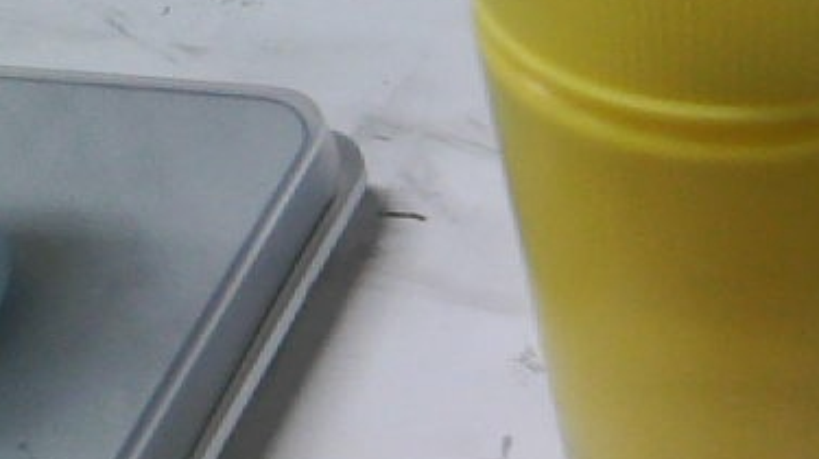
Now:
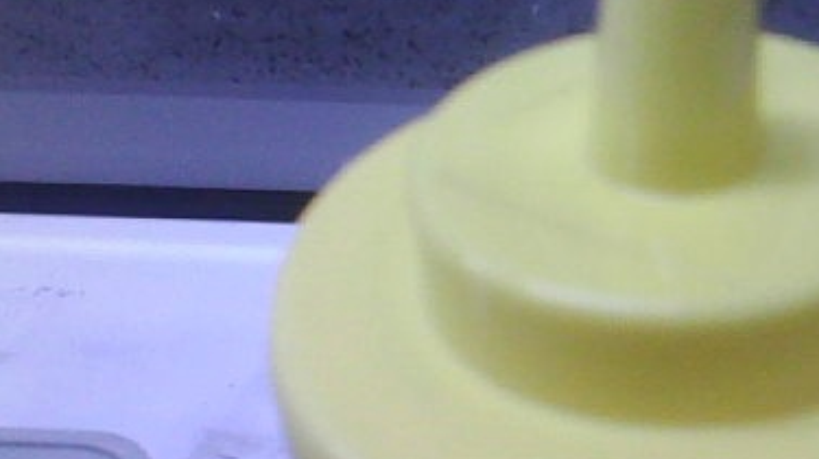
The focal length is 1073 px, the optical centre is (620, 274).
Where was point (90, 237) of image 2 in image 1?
out of view
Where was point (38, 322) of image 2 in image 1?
[226, 25]
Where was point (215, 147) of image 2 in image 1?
out of view
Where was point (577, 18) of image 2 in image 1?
out of view
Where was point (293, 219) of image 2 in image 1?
out of view
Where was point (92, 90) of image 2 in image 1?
out of view
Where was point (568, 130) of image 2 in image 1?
out of view
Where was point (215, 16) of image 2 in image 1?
out of view
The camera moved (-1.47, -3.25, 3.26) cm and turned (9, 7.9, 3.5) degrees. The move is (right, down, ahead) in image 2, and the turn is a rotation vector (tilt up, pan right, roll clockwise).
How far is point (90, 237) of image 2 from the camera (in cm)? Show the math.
Match in image 1: out of view, so can't triangulate
Depth by eye ≈ 36.5 cm
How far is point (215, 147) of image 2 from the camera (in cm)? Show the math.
Match in image 1: out of view, so can't triangulate
Depth by eye ≈ 35.2 cm
